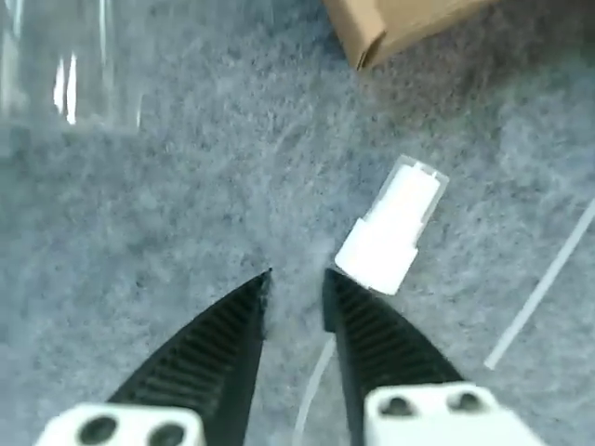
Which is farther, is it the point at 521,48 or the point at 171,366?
the point at 521,48

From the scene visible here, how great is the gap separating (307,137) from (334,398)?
99mm

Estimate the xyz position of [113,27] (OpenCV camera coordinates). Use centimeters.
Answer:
(-6.0, -6.4, 13.8)

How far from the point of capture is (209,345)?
10.0 cm

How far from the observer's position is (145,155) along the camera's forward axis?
0.483 feet

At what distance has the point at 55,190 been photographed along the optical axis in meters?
0.152

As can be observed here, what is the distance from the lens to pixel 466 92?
0.135 metres

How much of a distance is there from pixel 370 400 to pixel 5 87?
155 millimetres

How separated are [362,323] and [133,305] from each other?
0.095 m

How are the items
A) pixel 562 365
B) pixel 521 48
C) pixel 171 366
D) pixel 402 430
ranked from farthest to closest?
pixel 562 365 > pixel 521 48 > pixel 171 366 > pixel 402 430

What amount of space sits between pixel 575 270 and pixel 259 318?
11.0 cm

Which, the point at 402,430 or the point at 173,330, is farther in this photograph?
the point at 173,330

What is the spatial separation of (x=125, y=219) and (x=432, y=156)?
11.0 centimetres

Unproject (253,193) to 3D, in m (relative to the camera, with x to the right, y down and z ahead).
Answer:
(-0.015, -0.010, 0.148)

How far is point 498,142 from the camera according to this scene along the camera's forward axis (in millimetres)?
138

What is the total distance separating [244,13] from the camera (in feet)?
0.442

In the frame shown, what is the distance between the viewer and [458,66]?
13.4cm

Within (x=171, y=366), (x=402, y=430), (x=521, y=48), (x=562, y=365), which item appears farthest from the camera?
(x=562, y=365)

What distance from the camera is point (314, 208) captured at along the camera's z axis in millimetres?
147

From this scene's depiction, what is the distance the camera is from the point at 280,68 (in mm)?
138

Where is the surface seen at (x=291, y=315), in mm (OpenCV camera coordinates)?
(-2, 34, 156)

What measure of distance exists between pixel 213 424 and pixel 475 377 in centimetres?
11.6
